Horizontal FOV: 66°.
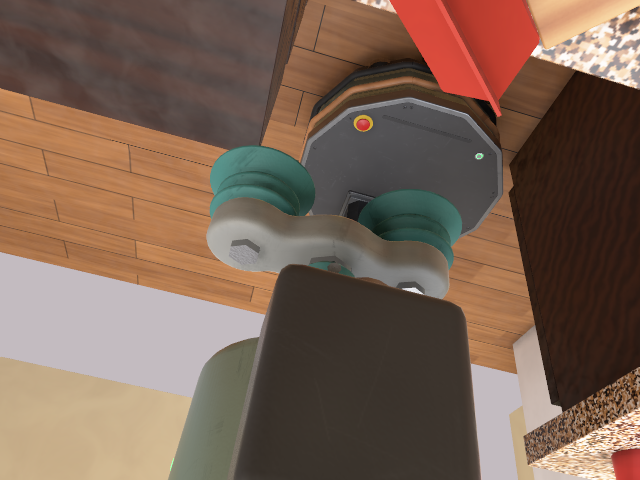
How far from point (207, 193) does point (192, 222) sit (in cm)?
18.9

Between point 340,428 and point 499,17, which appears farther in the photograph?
point 499,17

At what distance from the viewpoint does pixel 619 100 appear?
1.091 m

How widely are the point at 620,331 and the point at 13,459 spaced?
3.162 m

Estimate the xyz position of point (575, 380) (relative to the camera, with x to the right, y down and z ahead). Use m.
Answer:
(0.524, 0.288, 1.003)

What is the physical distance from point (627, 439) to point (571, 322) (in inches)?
10.75

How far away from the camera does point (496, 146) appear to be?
121.0cm

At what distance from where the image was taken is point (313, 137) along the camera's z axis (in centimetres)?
125.5

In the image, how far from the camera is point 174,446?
3035 mm

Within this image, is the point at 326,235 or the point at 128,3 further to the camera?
the point at 128,3

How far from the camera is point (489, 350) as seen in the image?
93.79 inches

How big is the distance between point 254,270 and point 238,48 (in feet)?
1.524

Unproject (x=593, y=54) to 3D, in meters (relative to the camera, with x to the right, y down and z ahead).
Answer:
(0.204, -0.138, 0.364)

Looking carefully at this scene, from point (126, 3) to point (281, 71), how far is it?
0.784 ft

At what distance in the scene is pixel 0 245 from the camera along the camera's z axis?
2214mm

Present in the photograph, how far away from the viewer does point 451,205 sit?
0.147 meters

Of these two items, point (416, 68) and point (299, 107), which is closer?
point (416, 68)

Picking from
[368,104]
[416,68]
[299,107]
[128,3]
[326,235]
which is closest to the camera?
[326,235]

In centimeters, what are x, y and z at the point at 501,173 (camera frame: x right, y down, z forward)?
(47.1, -17.2, 126.9)

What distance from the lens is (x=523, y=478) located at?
259.4 cm

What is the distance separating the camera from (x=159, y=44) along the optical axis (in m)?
0.552

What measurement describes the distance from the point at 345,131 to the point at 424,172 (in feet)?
0.793

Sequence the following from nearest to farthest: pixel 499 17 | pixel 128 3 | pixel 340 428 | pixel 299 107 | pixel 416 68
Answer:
pixel 340 428 < pixel 499 17 < pixel 128 3 < pixel 416 68 < pixel 299 107
